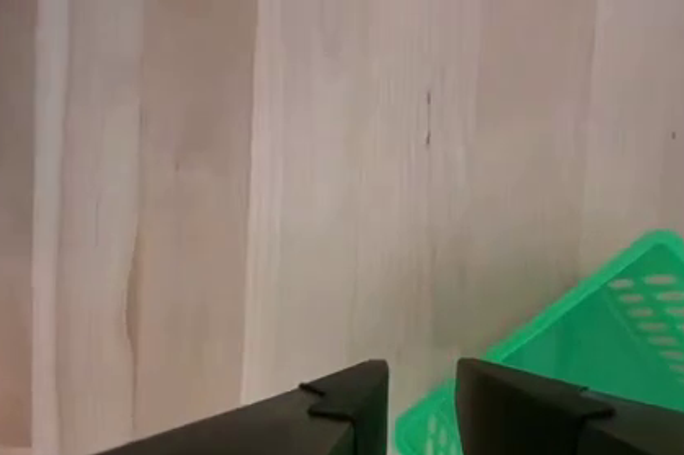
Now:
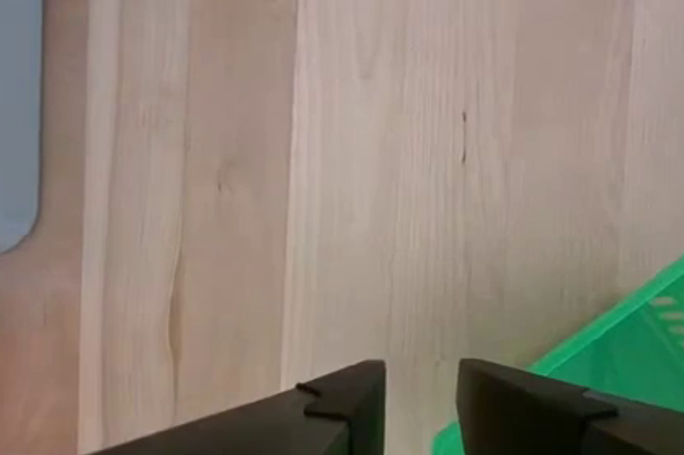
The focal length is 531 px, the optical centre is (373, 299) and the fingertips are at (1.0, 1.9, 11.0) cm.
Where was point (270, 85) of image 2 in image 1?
[231, 60]
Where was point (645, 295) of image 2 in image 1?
[604, 277]
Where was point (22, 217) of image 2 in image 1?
out of view
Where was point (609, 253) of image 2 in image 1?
[571, 236]
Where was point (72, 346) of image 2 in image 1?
[24, 333]
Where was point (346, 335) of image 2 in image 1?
[311, 321]
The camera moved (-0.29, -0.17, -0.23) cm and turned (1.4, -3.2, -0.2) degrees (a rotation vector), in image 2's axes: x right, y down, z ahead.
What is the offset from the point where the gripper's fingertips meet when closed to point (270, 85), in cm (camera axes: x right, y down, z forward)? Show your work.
In image 1: (231, 60)
Lens distortion: small
Corrected for the turn = (231, 60) rotated by (-1.4, 3.2, 0.2) degrees = (264, 78)
Parallax in y = 78 − 85 = -7 px, too small to triangulate
Estimated depth ≈ 23.3 cm
Right of the camera = (x − centre x) × depth / focal length = (270 − 373) × 23.3 / 531 = -4.5 cm
Down from the camera = (y − centre y) × depth / focal length = (85 − 299) × 23.3 / 531 = -9.4 cm
Offset = (right, down, depth) − fingertips = (-4.5, -9.4, 23.3) − (1.0, 1.9, 11.0) = (-5.5, -11.3, 12.3) cm
Would closing now pinch that exact spot? no
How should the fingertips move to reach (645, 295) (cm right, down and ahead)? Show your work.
In image 1: (604, 277)
Lens distortion: small
Corrected for the turn = (604, 277) rotated by (-1.4, 3.2, 0.2) degrees = (640, 290)
Parallax in x = 640 − 645 = -5 px, too small to triangulate
Estimated depth ≈ 16.2 cm
Right of the camera = (x − centre x) × depth / focal length = (645 − 373) × 16.2 / 531 = 8.3 cm
Down from the camera = (y − centre y) × depth / focal length = (295 − 299) × 16.2 / 531 = -0.1 cm
Offset = (right, down, depth) − fingertips = (8.3, -0.1, 16.2) − (1.0, 1.9, 11.0) = (7.3, -2.0, 5.2) cm
Would closing now pinch that exact spot? no
